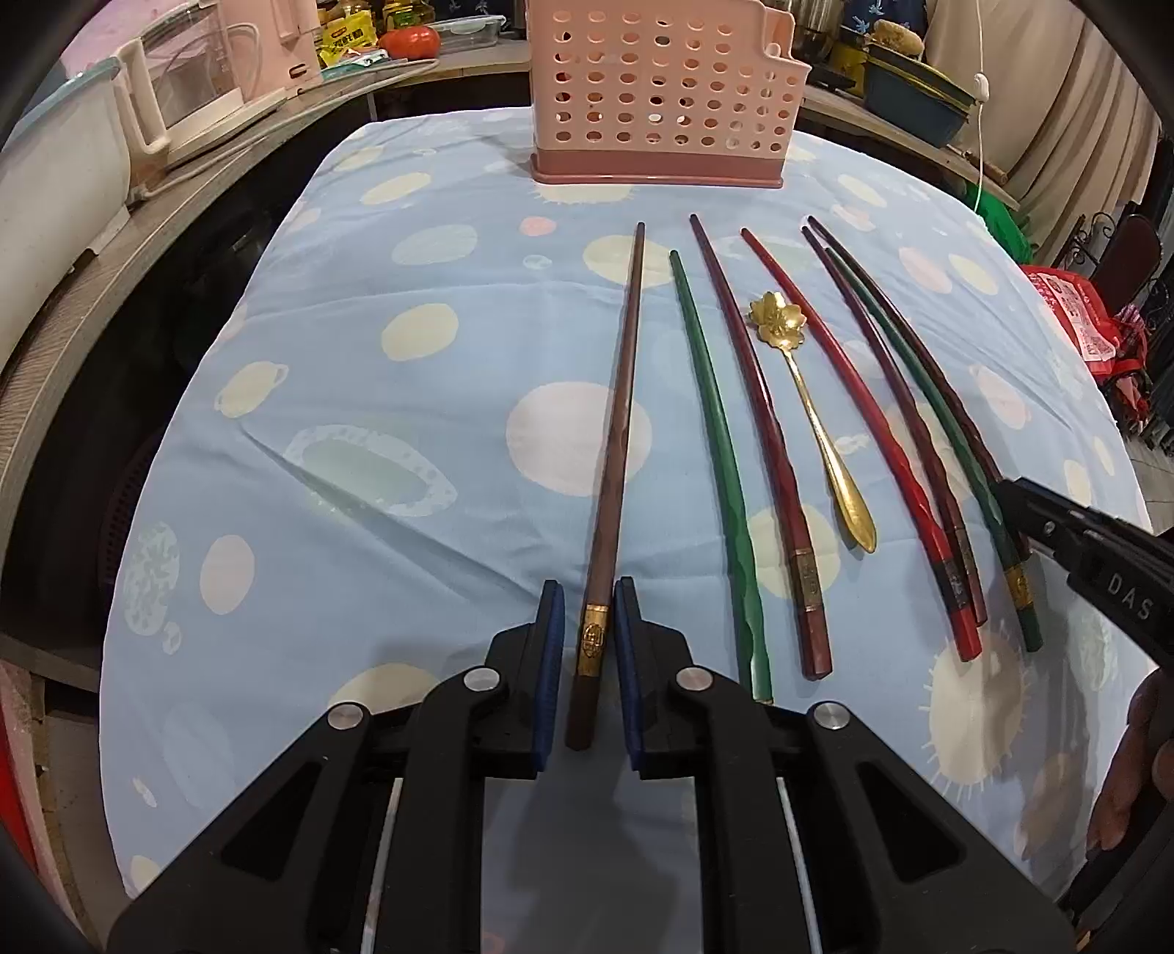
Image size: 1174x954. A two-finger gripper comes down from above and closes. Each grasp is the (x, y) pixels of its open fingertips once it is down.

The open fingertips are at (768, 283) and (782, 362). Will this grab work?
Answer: Yes

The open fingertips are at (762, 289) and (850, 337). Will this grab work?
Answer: No

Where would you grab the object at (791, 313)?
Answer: [[727, 295], [822, 343]]

